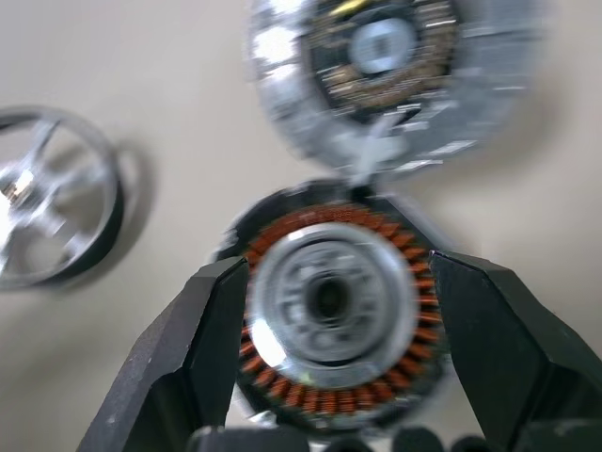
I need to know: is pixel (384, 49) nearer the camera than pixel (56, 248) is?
yes

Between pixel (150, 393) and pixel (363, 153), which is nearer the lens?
pixel (150, 393)

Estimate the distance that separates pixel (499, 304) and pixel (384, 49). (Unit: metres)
roughly 0.096 m

